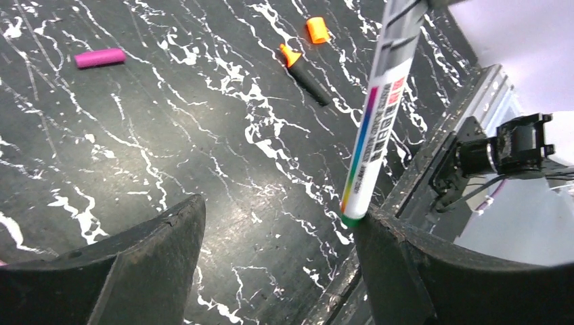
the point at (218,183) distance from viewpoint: 32.2 cm.
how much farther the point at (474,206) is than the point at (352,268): 14.7 cm.
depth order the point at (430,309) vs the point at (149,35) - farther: The point at (149,35).
